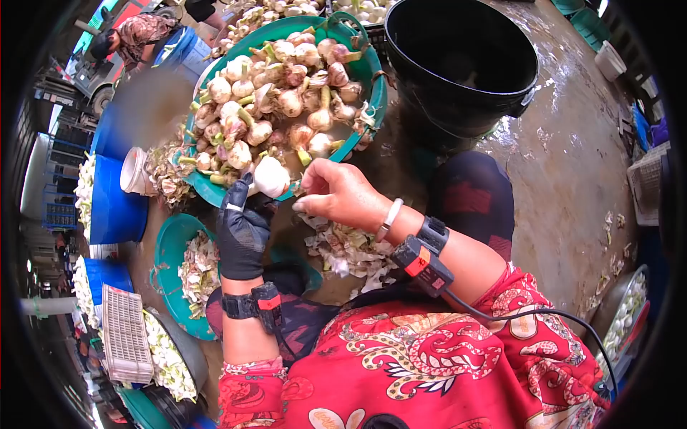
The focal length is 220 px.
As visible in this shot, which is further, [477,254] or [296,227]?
[296,227]

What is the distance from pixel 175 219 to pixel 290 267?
640mm

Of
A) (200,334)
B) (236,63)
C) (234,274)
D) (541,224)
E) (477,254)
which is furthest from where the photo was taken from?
(200,334)

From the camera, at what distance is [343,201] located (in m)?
0.243

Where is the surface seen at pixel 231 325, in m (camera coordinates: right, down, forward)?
(-0.157, 0.169, 0.251)

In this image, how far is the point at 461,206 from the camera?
263 millimetres

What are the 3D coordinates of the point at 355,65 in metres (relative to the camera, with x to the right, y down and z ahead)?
(0.031, -0.318, 0.418)

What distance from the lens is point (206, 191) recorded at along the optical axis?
1.463 ft

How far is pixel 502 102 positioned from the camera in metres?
0.292

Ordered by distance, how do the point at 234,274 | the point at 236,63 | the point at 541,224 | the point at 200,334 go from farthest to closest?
the point at 200,334
the point at 541,224
the point at 236,63
the point at 234,274

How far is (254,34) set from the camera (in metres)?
0.446

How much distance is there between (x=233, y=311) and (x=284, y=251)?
524mm

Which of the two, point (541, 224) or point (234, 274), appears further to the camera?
point (541, 224)

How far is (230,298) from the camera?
25.6 centimetres

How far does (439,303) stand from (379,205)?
0.544 ft

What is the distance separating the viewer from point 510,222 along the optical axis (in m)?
0.249

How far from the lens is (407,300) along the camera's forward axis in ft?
0.990

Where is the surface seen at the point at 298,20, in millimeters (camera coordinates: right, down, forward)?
(-111, -481, 407)

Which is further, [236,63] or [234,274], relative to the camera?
[236,63]

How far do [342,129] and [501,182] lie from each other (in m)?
0.325

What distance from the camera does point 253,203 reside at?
1.039 ft

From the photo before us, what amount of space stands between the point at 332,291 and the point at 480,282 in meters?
0.612

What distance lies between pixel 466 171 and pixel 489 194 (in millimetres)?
46
